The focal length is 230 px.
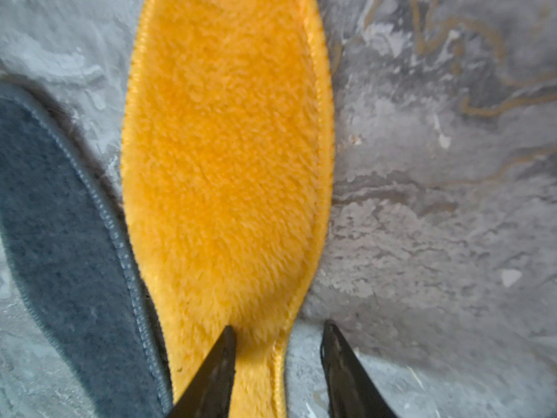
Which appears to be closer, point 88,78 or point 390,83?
point 390,83

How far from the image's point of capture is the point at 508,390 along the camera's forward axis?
8.6cm

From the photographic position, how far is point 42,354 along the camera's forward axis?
15.9cm

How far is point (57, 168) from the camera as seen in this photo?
4.02 inches

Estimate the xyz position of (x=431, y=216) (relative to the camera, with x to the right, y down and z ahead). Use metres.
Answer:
(0.050, 0.002, 0.076)

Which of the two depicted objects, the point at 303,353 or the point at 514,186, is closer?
the point at 514,186

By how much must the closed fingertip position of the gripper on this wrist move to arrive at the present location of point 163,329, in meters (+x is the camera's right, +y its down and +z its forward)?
(-0.053, 0.000, 0.009)

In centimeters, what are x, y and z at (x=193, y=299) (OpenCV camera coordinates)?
(-3.5, 3.4, 9.6)

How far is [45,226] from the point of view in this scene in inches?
4.47

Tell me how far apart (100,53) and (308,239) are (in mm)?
102

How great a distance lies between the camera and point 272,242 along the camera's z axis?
0.08 m

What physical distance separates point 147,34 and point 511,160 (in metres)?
0.12

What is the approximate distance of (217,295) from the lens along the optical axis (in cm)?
9.4

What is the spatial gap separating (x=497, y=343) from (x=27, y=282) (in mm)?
217

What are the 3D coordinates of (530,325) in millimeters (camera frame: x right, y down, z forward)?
(85, 37, 78)

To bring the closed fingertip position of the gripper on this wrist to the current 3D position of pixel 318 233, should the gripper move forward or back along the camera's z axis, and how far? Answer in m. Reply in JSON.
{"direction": "back", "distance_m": 0.017}

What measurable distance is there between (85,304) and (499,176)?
0.18 metres

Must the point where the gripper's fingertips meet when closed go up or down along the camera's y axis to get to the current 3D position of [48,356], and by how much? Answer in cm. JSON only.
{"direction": "down", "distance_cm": 4.2}

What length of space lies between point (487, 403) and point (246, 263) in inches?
4.17

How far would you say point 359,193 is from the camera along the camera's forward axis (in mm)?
80

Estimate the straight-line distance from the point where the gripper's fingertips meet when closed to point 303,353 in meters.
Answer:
0.02

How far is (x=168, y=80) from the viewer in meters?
0.08

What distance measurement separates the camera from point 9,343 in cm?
16.5

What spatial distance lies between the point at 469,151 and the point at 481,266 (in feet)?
0.12

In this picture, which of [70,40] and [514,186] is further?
[70,40]
